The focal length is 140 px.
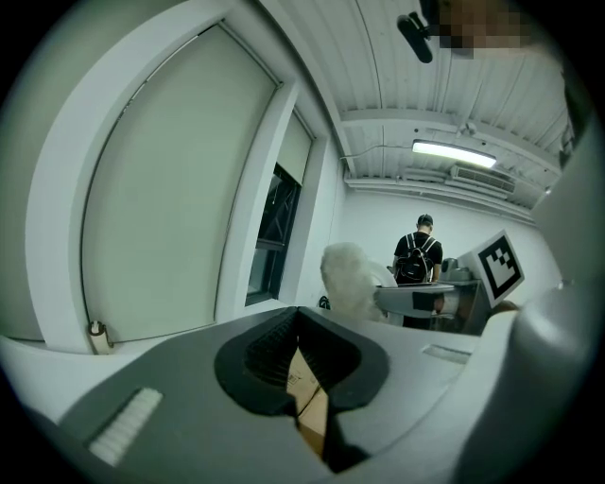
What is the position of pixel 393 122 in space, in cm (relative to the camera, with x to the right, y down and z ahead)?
(106.1, -135.1, 117.4)

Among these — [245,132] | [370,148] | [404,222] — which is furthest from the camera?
[404,222]

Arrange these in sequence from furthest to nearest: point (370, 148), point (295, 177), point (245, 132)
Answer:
1. point (370, 148)
2. point (295, 177)
3. point (245, 132)

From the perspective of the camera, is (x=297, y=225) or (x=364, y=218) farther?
(x=364, y=218)

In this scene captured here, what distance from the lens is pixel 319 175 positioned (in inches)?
62.97

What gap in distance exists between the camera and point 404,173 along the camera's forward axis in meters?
2.127

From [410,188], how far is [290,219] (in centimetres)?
223.6

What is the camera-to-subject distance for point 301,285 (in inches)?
63.55

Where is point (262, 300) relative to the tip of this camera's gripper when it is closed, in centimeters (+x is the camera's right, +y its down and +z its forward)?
(-44.0, 61.9, 139.3)

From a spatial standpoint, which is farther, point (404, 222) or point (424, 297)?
point (404, 222)

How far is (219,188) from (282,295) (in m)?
1.317

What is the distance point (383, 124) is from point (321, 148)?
0.818 meters

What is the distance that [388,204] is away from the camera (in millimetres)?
2536

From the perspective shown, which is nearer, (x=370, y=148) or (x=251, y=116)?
(x=251, y=116)

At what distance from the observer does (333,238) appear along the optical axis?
7.926 ft

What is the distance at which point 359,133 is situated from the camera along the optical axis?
5.704 ft

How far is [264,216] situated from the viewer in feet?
4.903

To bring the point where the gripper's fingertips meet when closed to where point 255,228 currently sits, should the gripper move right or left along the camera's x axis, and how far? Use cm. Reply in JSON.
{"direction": "left", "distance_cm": 29.0}

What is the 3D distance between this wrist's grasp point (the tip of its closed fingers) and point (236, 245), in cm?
83.4

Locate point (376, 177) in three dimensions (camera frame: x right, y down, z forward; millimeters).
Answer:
(1638, -1368, 2719)

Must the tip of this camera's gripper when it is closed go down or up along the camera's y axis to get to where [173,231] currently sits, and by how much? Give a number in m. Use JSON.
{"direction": "up", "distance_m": 0.102}

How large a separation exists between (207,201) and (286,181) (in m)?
1.028

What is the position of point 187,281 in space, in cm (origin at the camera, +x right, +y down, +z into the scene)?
(-66.2, 24.0, 68.9)

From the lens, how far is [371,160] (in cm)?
225.0

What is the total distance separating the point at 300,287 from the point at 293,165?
4.508 feet

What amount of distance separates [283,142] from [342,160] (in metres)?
1.539

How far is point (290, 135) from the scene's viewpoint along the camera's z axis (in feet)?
4.265
